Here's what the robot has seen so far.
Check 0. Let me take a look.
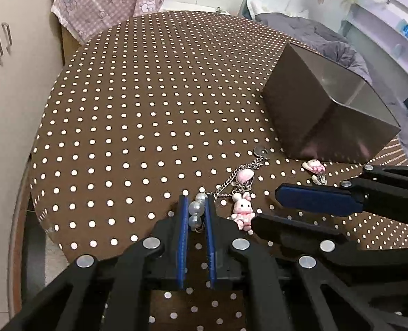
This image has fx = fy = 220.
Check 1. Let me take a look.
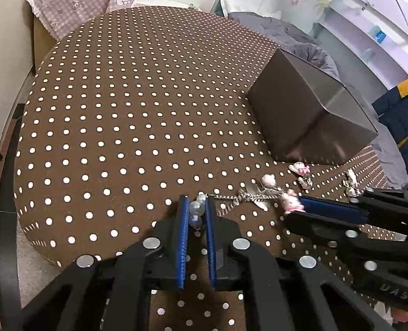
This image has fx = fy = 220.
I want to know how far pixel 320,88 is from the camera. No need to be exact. 0.24 metres
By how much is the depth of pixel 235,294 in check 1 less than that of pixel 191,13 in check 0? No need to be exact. 0.22 metres
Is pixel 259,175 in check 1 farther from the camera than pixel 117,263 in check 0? yes
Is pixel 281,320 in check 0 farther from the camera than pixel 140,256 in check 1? no
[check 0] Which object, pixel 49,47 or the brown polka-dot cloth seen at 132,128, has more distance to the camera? pixel 49,47
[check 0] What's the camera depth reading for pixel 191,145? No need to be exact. 0.16 metres
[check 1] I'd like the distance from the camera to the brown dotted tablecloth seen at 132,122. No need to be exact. 0.15 metres
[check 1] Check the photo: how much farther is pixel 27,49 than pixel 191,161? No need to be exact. 0.54 metres
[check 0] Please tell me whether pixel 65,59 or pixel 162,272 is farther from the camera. pixel 65,59
